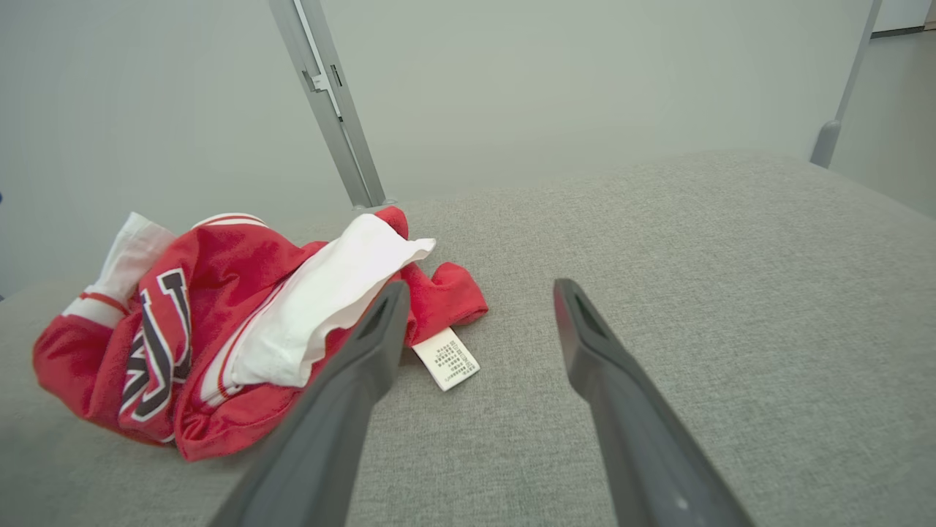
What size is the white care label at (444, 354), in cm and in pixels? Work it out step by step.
Actual size ≈ 2.9 cm
Edge pixels: (432, 337), (462, 380)
Apparent size = sqrt((462 - 432)^2 + (380 - 337)^2) = 52 px
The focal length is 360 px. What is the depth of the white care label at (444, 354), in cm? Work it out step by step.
Distance = focal length * actual size / apparent size = 360 * 2.9 / 52 = 20.1 cm
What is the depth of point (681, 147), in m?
0.714
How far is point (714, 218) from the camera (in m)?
0.281
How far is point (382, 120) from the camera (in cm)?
66.3
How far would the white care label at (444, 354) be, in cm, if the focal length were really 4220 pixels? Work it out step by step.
Distance = focal length * actual size / apparent size = 4220 * 2.9 / 52 = 235.3 cm
